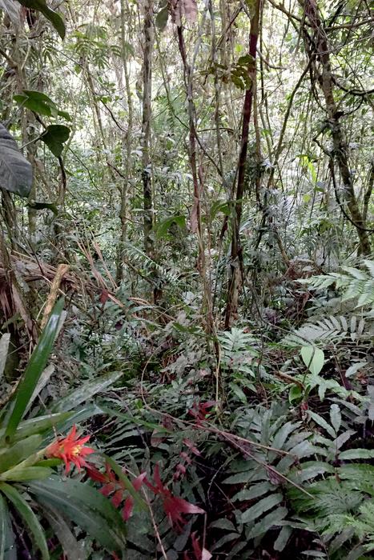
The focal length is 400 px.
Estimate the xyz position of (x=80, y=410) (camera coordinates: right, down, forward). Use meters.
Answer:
(-0.22, 0.27, 0.84)

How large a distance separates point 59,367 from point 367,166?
2.10 m

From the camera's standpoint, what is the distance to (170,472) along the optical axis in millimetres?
881

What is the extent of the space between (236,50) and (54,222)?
5.39 ft

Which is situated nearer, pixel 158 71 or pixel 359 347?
pixel 359 347

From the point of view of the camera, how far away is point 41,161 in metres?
2.06

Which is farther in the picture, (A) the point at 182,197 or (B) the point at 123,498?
(A) the point at 182,197

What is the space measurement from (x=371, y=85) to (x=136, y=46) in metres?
1.66

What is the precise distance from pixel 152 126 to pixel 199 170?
5.03 feet

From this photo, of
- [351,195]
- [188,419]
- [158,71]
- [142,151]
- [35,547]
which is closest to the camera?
[35,547]

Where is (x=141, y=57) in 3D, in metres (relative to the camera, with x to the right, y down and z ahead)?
(-0.27, -1.32, 2.37)

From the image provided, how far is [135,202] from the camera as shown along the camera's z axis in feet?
7.49

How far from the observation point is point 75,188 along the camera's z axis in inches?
103

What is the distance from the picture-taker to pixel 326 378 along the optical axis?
3.70ft

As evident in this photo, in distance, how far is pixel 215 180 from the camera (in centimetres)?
254

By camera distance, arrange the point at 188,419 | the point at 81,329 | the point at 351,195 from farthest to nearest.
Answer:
the point at 351,195, the point at 81,329, the point at 188,419

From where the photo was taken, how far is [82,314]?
4.77 feet

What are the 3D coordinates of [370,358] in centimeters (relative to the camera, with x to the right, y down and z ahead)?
(49, 21, 107)

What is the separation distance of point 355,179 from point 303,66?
0.95 m

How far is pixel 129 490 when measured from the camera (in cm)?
70

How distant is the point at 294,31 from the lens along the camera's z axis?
2.67 meters

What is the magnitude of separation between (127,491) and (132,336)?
0.66 m
